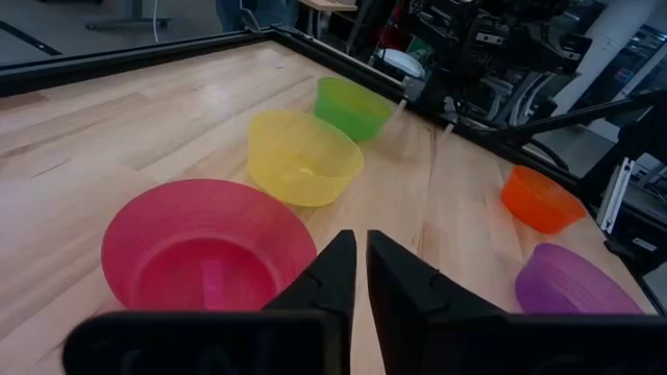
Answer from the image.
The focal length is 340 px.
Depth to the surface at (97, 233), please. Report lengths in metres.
0.219 metres
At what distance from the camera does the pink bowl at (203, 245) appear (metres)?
0.241 metres
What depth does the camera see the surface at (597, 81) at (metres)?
4.881 metres
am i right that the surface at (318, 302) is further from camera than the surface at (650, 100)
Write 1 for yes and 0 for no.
0
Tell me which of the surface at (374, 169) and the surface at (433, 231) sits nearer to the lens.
The surface at (433, 231)
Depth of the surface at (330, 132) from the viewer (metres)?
0.380 metres
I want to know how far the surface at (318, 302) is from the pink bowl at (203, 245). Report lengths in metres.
0.203 metres
